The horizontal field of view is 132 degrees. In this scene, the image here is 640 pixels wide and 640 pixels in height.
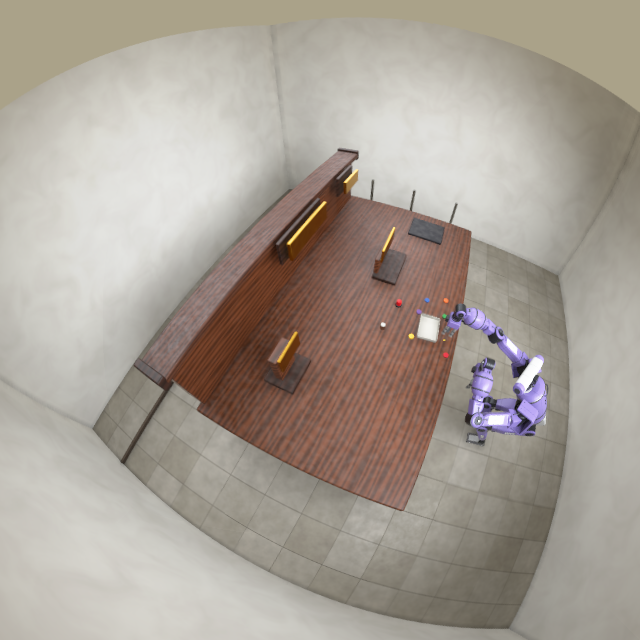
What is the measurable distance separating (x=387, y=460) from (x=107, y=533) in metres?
1.784

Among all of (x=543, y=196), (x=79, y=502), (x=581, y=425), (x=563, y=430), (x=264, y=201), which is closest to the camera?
(x=79, y=502)

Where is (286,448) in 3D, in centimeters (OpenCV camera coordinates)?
(-21.1, 81.0, 160.9)

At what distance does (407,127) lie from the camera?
294.8 centimetres

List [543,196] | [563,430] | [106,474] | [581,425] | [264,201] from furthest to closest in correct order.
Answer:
[264,201] → [543,196] → [563,430] → [581,425] → [106,474]

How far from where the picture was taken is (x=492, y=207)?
3236mm

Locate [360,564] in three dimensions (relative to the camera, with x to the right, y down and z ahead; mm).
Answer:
(337, 2032, 1650)

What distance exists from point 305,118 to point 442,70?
2137 mm

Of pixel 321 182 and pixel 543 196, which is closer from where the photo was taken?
pixel 321 182

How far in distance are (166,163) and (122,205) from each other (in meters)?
0.660

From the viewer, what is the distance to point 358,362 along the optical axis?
1930mm

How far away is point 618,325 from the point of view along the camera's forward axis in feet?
5.514

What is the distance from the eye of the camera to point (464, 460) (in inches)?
82.44

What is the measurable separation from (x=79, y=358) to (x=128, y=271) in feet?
3.452

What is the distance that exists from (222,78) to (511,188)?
3.967m

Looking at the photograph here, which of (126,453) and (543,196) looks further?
(543,196)

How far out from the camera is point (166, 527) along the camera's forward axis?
4.868ft

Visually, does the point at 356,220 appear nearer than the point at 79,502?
No

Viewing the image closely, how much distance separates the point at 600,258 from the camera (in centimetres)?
217.7

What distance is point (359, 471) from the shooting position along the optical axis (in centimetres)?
150.8

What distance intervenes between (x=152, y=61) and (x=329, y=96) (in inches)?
95.47

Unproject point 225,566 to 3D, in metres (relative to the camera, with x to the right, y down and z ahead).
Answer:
(-0.700, 1.825, 1.386)

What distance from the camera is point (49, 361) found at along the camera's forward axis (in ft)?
5.544
